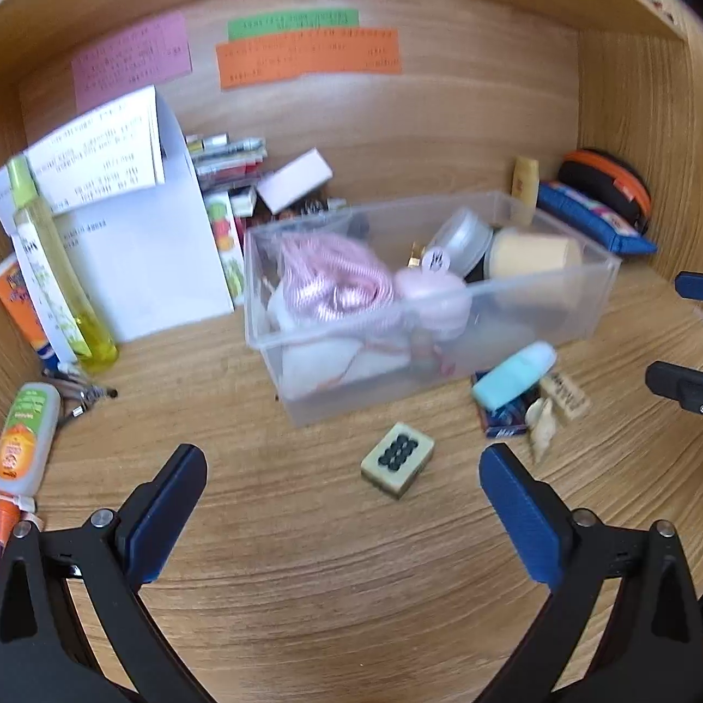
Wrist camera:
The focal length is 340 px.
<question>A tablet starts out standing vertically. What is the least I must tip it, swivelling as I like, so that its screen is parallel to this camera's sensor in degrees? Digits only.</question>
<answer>42</answer>
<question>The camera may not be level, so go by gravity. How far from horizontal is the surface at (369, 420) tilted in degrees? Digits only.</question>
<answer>0</answer>
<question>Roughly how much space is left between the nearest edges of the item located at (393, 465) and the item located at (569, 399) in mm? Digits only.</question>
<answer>88</answer>
